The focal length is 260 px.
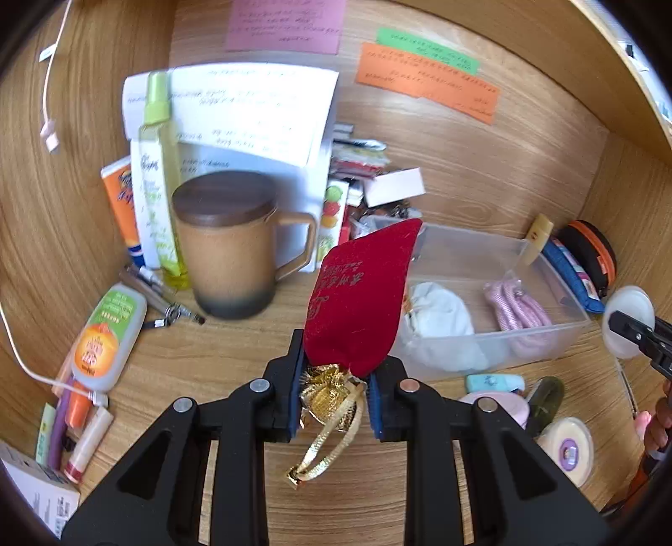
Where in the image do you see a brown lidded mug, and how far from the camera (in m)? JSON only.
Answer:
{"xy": [228, 248], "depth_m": 0.168}

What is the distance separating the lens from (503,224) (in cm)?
40.4

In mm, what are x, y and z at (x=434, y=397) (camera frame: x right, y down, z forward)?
(31, 38, 72)

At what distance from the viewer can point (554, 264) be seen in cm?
34.6

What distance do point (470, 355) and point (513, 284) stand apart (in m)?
0.187

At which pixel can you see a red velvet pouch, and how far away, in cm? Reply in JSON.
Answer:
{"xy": [357, 294], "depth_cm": 9.7}

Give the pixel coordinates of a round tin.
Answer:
(567, 450)

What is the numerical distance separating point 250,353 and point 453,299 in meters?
0.183

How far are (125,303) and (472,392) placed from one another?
1.061 feet

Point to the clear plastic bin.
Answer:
(546, 336)

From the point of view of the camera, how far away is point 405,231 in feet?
0.327

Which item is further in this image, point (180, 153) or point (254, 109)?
point (180, 153)

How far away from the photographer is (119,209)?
7.46 inches

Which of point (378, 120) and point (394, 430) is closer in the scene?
point (394, 430)

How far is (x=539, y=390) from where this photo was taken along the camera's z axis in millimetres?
173

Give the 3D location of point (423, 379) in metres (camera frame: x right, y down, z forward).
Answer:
(0.074, 0.087, 0.201)

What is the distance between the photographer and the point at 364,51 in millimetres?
225

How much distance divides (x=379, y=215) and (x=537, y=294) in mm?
270

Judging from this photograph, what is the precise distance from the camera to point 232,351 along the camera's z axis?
0.202 m

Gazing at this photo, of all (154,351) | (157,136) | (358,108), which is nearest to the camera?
(157,136)

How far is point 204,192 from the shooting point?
17.0cm
